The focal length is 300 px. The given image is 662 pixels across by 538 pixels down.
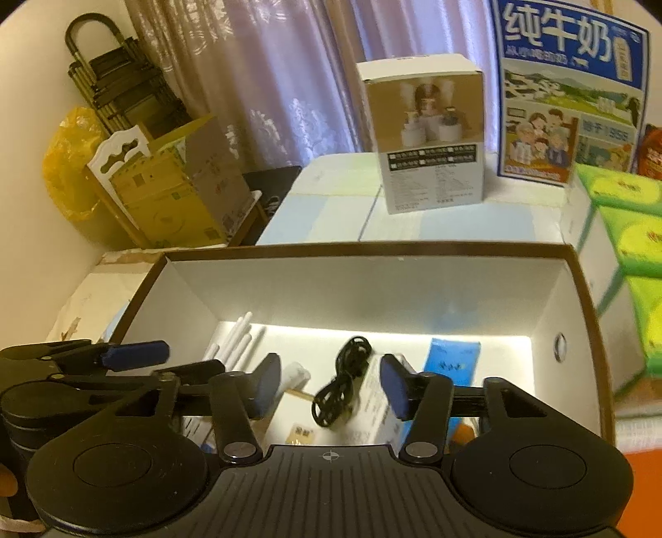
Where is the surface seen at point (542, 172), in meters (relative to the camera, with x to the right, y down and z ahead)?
(0.307, -0.165, 0.352)

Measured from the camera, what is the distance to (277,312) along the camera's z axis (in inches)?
11.75

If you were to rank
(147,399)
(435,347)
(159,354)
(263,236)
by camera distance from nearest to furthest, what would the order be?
1. (147,399)
2. (159,354)
3. (435,347)
4. (263,236)

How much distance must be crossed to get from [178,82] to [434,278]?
5.789ft

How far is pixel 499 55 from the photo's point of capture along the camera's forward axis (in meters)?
0.259

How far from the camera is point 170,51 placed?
1104 mm

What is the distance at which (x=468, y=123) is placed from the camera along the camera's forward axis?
288 mm

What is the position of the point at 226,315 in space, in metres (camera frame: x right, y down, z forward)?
(-0.117, 0.033, 0.331)

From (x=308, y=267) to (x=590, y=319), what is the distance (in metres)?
0.197

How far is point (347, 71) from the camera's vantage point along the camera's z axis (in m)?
1.026

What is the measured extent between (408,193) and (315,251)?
8.18 inches

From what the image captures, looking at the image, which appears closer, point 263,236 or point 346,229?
point 346,229

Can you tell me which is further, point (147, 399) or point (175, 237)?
point (175, 237)

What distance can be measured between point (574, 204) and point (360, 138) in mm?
1202

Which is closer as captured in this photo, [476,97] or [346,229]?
[476,97]

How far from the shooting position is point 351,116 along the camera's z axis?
122.2cm

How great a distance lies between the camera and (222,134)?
3.188 feet

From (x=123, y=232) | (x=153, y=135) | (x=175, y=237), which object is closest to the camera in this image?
(x=175, y=237)

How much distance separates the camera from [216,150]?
949mm

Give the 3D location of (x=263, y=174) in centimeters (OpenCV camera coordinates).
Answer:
(-35.8, -59.4, 154.8)

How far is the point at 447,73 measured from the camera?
0.248 metres

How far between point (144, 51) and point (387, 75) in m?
1.744

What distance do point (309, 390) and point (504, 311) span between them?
0.182 meters
